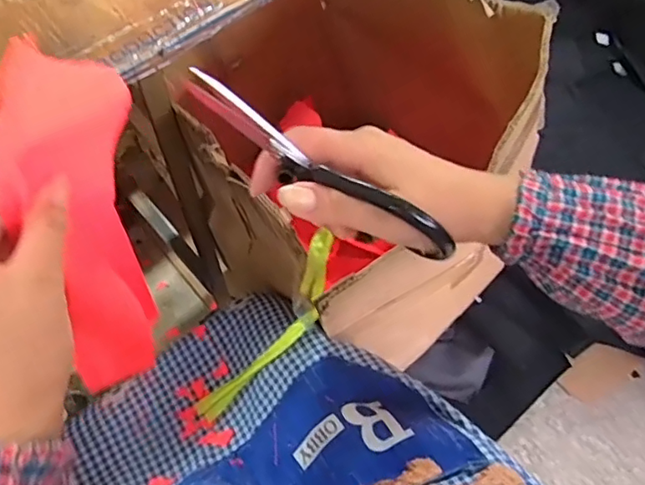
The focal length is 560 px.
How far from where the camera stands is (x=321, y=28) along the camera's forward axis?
0.914 meters

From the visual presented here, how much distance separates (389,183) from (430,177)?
0.027 meters

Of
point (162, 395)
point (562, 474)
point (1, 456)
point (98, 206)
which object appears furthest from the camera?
point (562, 474)

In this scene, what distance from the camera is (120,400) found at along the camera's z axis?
621 millimetres

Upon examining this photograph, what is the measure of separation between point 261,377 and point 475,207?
0.368 metres

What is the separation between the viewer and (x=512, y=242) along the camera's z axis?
327mm

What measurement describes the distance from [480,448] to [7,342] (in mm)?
385

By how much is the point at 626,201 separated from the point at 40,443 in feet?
1.087

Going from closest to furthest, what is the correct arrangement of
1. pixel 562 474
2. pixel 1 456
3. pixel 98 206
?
pixel 1 456
pixel 98 206
pixel 562 474

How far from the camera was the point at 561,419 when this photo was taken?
1105 mm

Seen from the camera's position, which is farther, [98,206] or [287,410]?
[287,410]

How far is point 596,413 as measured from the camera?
3.677 ft

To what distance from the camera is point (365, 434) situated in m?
0.522

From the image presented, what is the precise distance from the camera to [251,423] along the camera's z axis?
1.990ft

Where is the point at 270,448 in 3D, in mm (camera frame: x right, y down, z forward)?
(-52, 201, 560)

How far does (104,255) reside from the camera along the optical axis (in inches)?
13.73

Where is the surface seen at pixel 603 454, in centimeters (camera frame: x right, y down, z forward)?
(52.3, 39.4, 109.6)

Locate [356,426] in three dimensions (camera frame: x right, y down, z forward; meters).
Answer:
(0.031, 0.169, 0.528)

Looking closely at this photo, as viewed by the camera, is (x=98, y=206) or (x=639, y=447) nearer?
(x=98, y=206)

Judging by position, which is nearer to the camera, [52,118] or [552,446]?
[52,118]

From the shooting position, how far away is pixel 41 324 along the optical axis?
27.4 cm

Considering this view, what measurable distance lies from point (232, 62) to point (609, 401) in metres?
0.983

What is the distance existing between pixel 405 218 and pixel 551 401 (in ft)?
3.132
